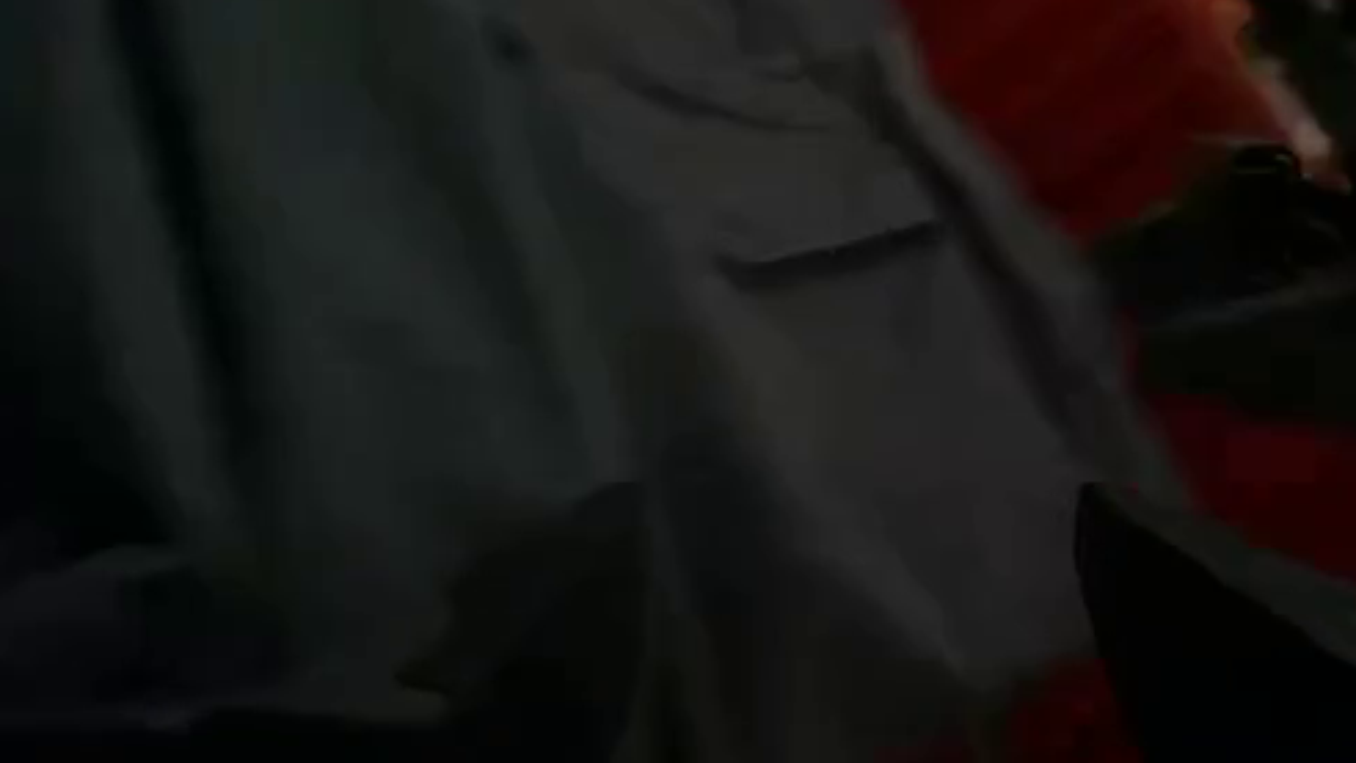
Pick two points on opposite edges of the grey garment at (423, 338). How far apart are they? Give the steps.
Real size ≈ 24.2 cm
Opposite edges: (12, 338), (1112, 338)
Apparent size = 1112 − 12 = 1100 px
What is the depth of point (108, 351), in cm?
11.6
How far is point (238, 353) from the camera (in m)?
0.123
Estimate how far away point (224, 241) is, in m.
0.126
